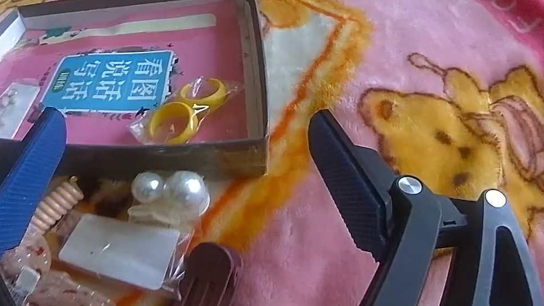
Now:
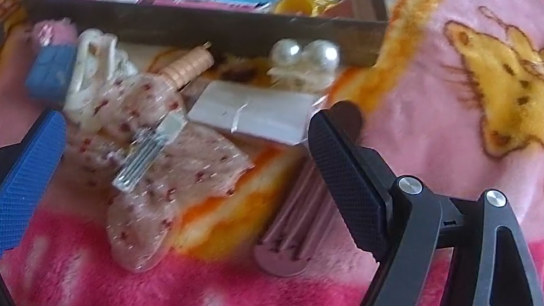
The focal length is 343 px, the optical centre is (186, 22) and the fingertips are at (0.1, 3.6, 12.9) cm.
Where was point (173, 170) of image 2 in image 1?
out of view
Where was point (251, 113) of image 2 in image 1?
[116, 254]
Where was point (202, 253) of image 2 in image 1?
out of view
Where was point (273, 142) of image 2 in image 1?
[136, 287]
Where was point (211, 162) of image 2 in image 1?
out of view
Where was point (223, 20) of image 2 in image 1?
[87, 153]
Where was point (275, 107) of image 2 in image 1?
[141, 246]
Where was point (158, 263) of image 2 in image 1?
out of view
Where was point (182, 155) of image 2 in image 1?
[44, 304]
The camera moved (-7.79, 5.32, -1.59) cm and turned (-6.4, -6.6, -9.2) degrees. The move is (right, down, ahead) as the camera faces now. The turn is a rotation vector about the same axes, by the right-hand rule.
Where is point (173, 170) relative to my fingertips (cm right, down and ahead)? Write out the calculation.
Match in image 1: out of view, so can't triangulate
Depth ≈ 15.6 cm
Right of the camera ≈ -0.6 cm
Down from the camera ≈ 7.2 cm
From the fingertips = (right, down, depth) - fingertips = (-0.6, 7.2, 15.6) - (0.1, 3.6, 12.9) = (-0.7, 3.6, 2.7) cm
Between the fingers? no
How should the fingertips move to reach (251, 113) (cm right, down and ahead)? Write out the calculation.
Match in image 1: (116, 254)
Lens distortion: too large to triangulate
Depth ≈ 19.1 cm
Right of the camera ≈ 3.8 cm
Down from the camera ≈ 5.3 cm
From the fingertips = (right, down, depth) - fingertips = (3.8, 5.3, 19.1) - (0.1, 3.6, 12.9) = (3.7, 1.7, 6.2) cm
Between the fingers? no
